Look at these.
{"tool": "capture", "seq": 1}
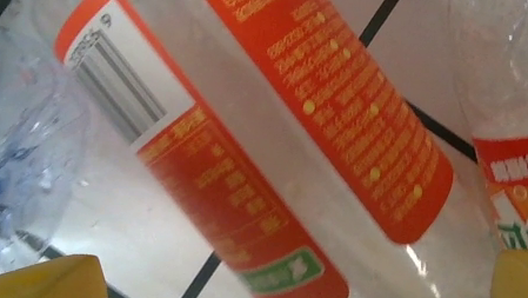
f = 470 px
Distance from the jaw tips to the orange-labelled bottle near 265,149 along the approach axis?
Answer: 5 mm.
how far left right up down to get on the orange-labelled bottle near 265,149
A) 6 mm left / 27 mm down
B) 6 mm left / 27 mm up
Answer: B)
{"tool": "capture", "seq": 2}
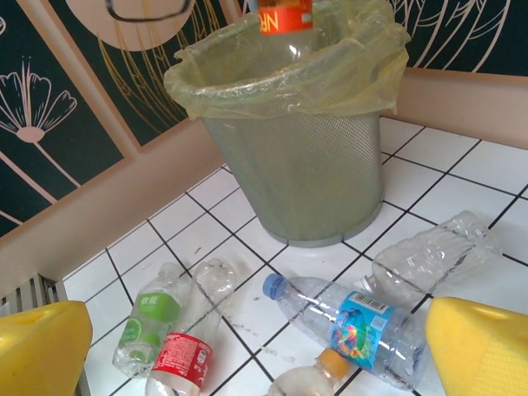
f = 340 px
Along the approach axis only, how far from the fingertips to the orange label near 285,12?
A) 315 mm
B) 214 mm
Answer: A)
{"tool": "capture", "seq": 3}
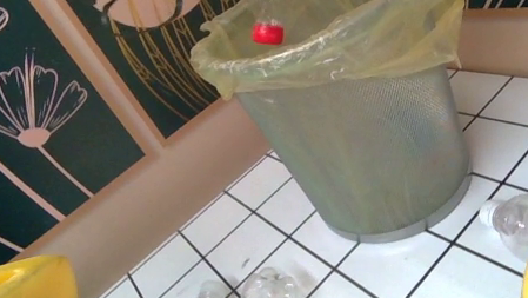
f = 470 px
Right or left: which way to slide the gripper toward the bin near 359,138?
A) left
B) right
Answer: B)
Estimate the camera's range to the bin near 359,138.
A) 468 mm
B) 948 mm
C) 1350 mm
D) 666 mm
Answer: A)
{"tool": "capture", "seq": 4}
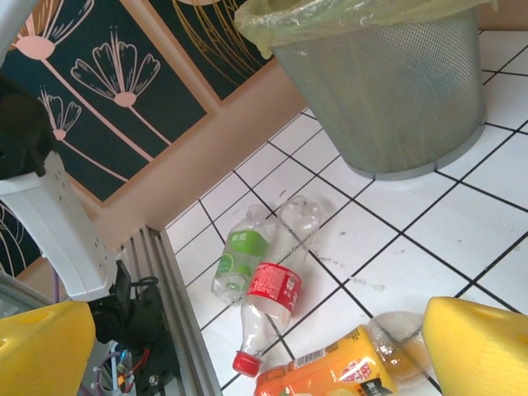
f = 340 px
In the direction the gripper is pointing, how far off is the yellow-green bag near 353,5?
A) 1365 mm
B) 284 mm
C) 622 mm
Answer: B)
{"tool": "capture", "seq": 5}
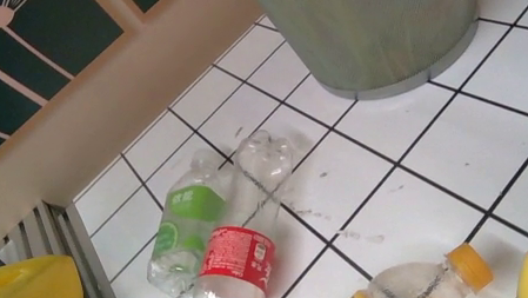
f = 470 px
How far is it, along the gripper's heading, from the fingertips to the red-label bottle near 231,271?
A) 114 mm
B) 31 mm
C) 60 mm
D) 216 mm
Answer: D)
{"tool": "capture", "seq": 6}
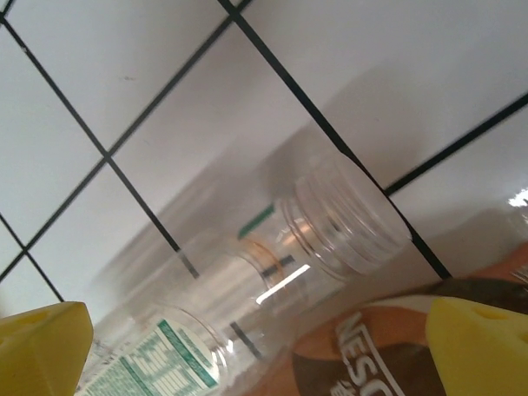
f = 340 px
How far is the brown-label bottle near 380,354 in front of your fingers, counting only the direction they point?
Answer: 5 mm.
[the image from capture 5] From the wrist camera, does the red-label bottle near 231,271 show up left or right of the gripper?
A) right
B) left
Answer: B)
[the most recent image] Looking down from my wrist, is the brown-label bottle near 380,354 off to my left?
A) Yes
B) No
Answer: B)
